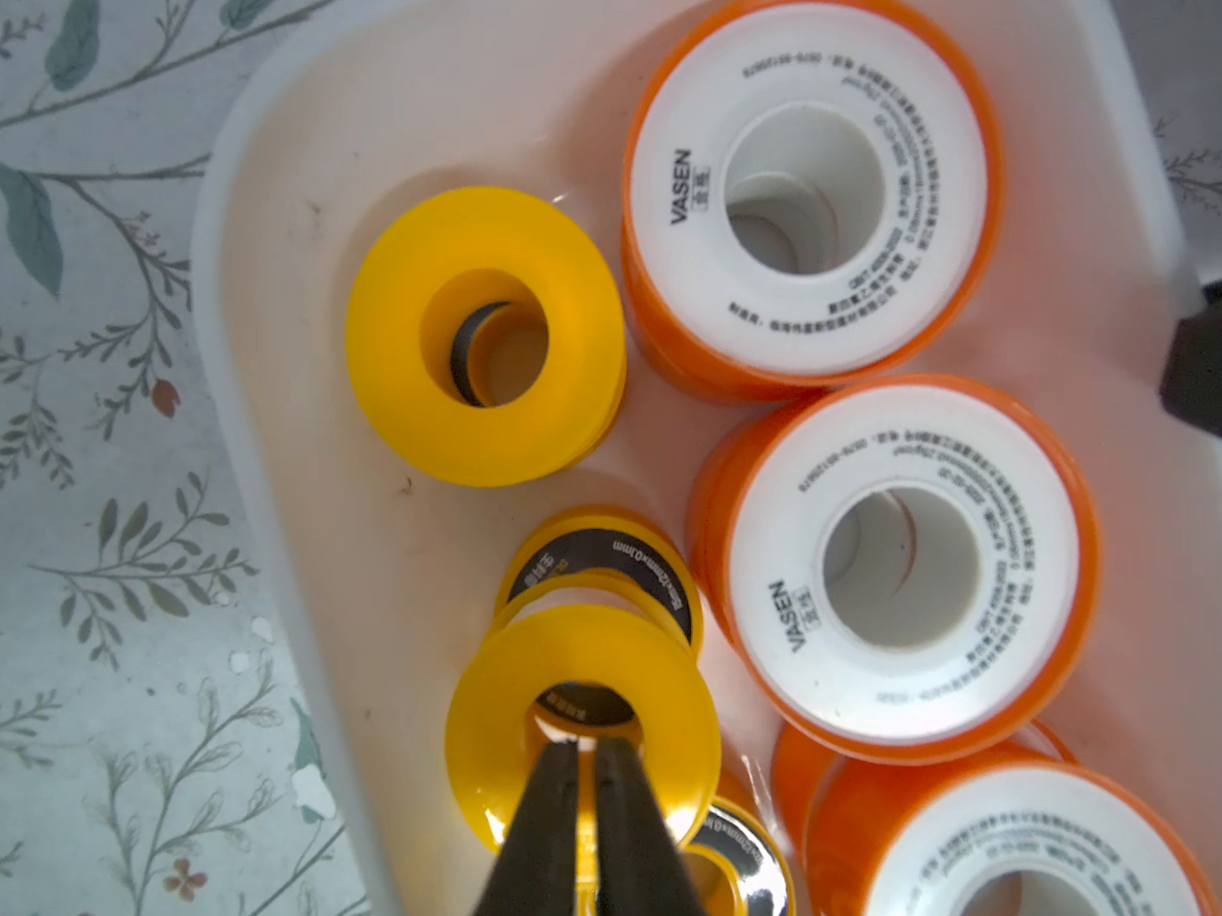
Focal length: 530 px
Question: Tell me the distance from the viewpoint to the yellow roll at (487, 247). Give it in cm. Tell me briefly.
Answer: About 10.8 cm.

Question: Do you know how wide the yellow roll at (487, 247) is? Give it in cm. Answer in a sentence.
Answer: I'd put it at 5.6 cm.

